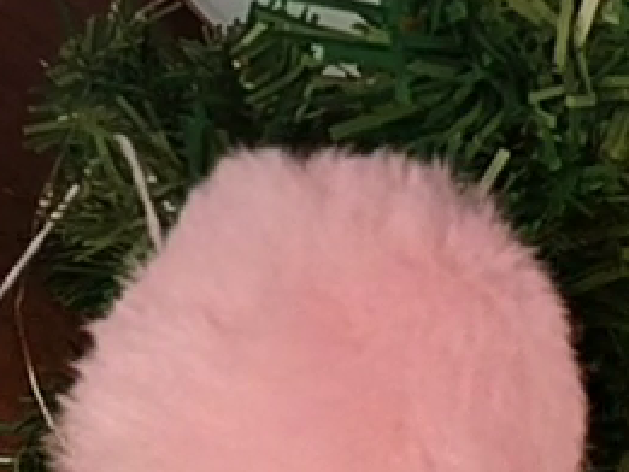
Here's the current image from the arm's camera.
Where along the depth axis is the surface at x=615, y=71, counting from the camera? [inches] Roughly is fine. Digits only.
4
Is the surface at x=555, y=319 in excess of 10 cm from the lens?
no
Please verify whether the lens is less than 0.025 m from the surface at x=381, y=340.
no
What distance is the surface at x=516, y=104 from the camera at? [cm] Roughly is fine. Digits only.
11
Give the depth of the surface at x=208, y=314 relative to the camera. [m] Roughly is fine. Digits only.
0.06
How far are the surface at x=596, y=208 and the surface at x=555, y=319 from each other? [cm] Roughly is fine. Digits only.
5
